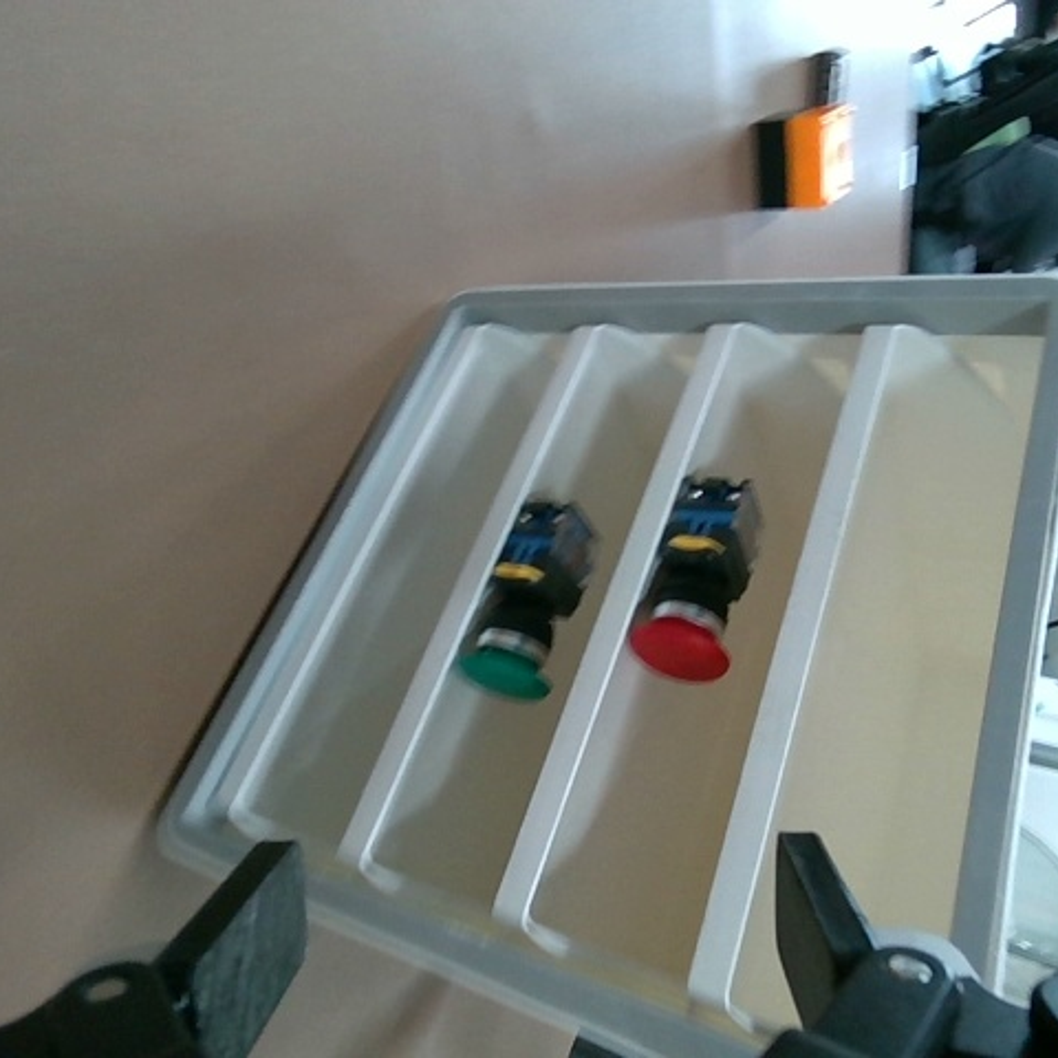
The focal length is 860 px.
Q1. Does the red button stretch wider than 0.67in? (yes/no)
A1. Yes

Q2. How long is the red button? A rough figure will do.
A2. 3in

